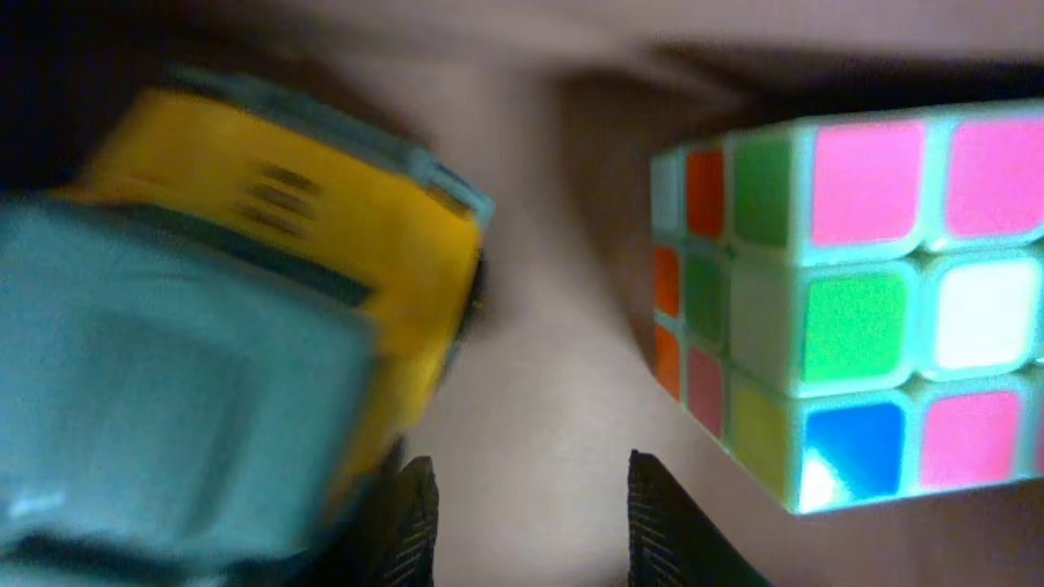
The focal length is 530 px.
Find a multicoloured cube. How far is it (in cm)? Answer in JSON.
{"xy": [850, 225], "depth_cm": 6.9}
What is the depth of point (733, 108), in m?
0.12
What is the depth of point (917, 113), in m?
0.13
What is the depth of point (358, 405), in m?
0.06
